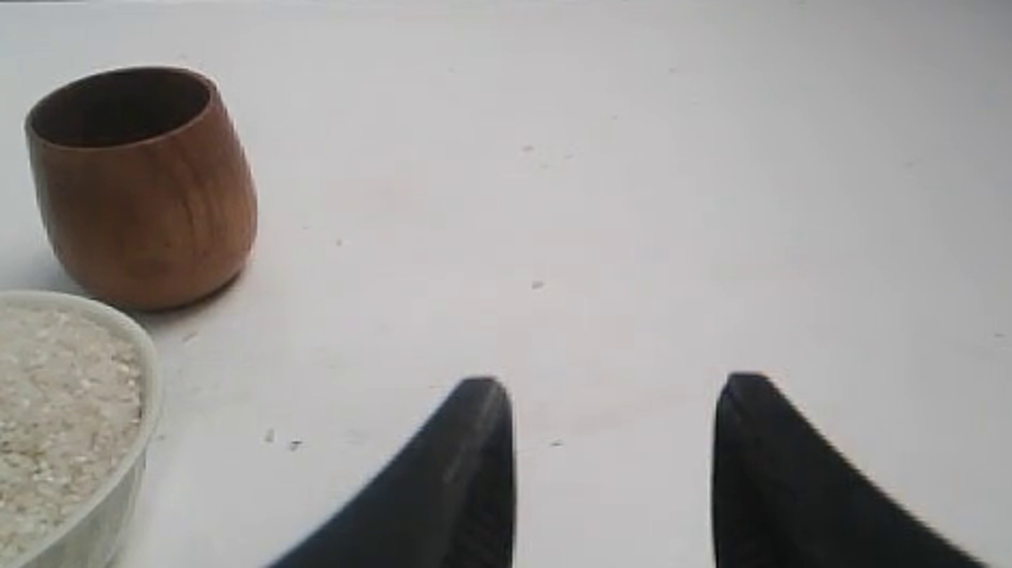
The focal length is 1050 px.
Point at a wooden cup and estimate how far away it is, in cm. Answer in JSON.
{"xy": [136, 155], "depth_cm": 38.1}
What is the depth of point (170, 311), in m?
0.416
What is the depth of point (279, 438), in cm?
36.2
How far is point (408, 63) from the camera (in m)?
0.595
